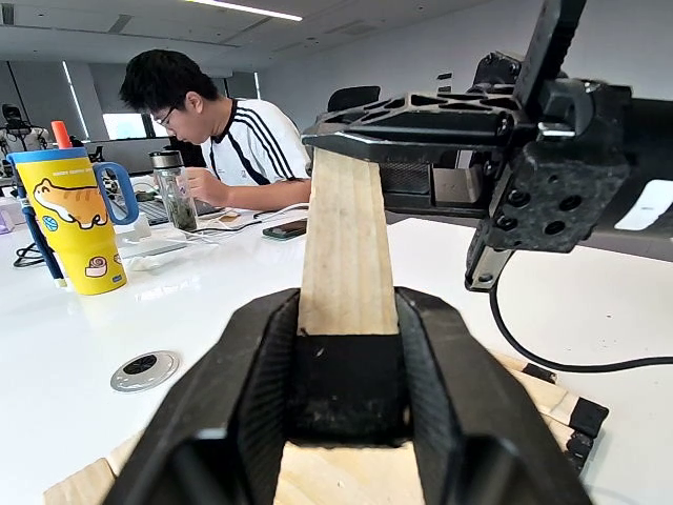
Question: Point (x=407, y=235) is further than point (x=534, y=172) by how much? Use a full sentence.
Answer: Along the depth axis, point (x=407, y=235) lies beyond point (x=534, y=172) by 53.5 cm.

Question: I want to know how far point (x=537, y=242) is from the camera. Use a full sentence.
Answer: The camera is separated from point (x=537, y=242) by 13.2 cm.

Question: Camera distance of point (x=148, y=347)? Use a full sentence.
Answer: The camera depth at point (x=148, y=347) is 34.6 cm.

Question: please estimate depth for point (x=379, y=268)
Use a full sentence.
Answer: Along the camera's viewing axis, point (x=379, y=268) is 9.7 cm out.

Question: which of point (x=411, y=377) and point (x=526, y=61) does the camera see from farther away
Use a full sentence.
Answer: Between point (x=411, y=377) and point (x=526, y=61), the greater distance from the camera belongs to point (x=526, y=61).

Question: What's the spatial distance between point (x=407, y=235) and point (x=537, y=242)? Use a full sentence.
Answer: The distance of point (x=407, y=235) from point (x=537, y=242) is about 52.7 cm.

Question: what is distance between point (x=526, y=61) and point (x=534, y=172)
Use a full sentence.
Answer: The distance from point (x=526, y=61) to point (x=534, y=172) is 5.2 cm.

